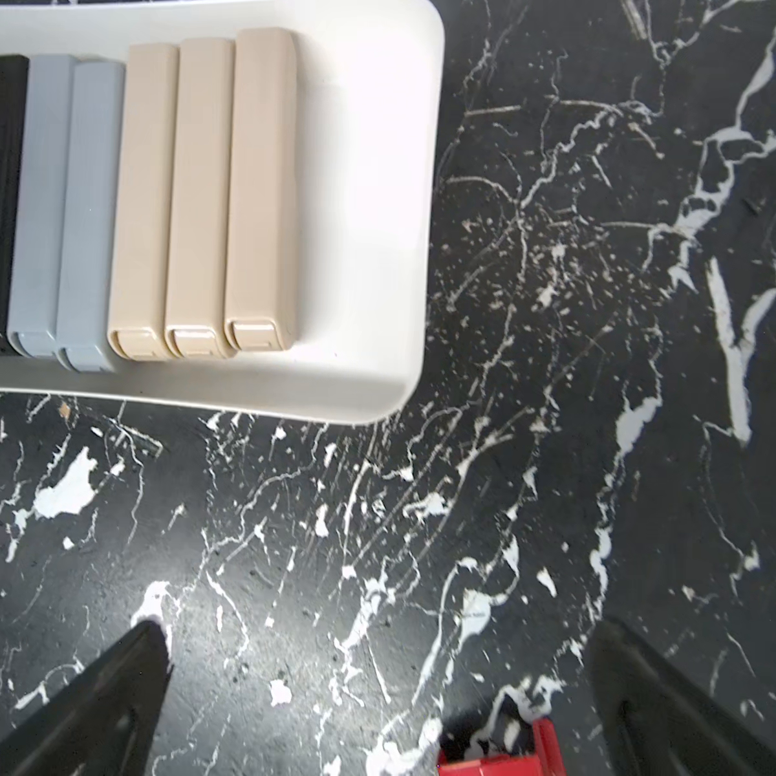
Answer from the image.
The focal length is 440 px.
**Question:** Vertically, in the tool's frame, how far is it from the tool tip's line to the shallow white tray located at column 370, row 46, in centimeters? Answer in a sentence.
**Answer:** In the gripper frame, the vertical correction needed to align with the shallow white tray located at column 370, row 46 is 13.6 centimeters up.

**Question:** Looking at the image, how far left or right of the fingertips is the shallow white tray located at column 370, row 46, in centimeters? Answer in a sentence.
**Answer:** The lateral offset of the shallow white tray located at column 370, row 46 from the gripper fingertips is 1.0 centimeters to the left.

